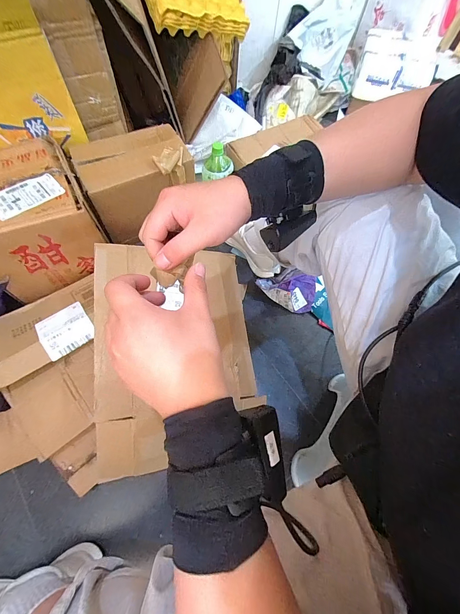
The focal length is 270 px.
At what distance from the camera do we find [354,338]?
0.41m

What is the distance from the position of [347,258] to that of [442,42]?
1380 millimetres

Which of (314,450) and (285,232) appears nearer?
(285,232)

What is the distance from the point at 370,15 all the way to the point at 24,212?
146.0cm

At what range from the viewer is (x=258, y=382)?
699 millimetres

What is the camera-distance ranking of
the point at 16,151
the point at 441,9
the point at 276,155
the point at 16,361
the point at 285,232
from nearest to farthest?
1. the point at 276,155
2. the point at 285,232
3. the point at 16,361
4. the point at 16,151
5. the point at 441,9

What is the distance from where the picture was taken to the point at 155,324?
0.639 ft

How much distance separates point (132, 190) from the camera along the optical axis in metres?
0.68

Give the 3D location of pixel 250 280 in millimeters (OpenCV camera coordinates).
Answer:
(65, -81, 837)

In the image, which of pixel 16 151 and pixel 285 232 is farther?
pixel 16 151

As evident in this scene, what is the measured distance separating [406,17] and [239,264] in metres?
1.10

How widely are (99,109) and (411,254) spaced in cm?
83.0

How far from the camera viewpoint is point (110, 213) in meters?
0.69

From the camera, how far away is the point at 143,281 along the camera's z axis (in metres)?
0.25

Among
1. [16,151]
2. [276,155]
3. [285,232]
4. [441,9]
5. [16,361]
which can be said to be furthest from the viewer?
[441,9]

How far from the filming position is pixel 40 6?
548 mm

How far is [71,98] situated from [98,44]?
0.468 ft

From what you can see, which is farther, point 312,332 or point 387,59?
point 387,59

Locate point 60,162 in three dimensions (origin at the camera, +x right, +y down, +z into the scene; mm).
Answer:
(-385, -328, 610)

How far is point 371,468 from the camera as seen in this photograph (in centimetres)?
33.7

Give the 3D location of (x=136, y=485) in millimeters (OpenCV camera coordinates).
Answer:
(-228, 437, 658)

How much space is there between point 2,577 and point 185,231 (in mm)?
762

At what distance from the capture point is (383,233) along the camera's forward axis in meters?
0.35
